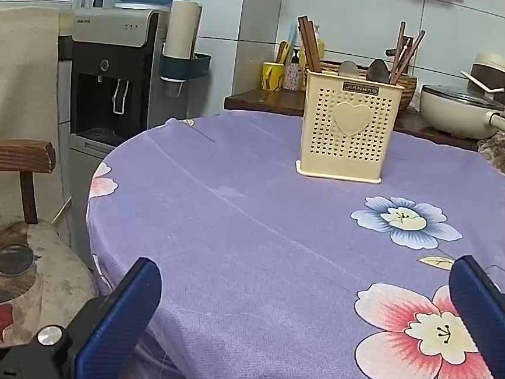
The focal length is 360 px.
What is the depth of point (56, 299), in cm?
32.0
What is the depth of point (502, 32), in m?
1.269
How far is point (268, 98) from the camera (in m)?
1.169
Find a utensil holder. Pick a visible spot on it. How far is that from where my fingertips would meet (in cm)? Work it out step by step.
Where the fingertips would meet: at (303, 249), depth ≈ 13.1 cm
Utensil holder: at (350, 116), depth ≈ 51.4 cm
Ahead = object depth - fingertip depth = 51.4 - 13.1 = 38.3 cm
Right of the fingertips ≈ 6.8 cm
Down from the fingertips ≈ -9.1 cm
Total distance = √(ahead² + right² + down²) = √(38.3² + 6.8² + (-9.1)²) = 39.9 cm
